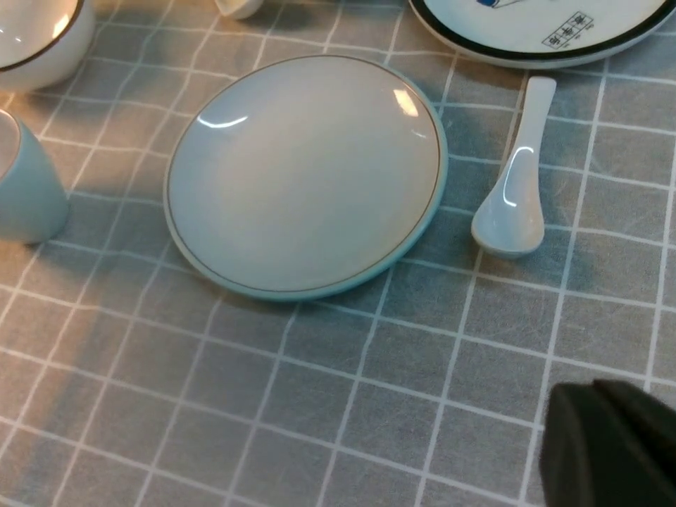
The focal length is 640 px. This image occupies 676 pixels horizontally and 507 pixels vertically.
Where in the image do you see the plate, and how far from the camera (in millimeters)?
(303,177), 417 millimeters

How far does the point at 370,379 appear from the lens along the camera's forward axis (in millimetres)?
356

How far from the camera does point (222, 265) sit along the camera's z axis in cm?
39.2

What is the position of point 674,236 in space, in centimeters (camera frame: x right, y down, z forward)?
(19.0, -0.9, 35.6)

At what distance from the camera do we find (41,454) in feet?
1.233

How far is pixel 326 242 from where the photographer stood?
390 mm

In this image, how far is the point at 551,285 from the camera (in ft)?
1.178

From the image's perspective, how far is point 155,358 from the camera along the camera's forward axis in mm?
388

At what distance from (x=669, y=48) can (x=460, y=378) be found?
10.22 inches

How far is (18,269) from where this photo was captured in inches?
17.33

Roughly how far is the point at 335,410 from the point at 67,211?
24.0cm

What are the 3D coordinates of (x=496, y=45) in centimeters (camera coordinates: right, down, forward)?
(10.7, -14.1, 43.3)

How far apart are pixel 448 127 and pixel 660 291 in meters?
0.166

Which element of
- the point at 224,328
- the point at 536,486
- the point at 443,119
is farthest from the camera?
the point at 443,119

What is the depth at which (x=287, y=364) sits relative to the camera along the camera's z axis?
1.211ft

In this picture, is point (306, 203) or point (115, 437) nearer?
point (115, 437)

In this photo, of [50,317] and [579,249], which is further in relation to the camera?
[50,317]
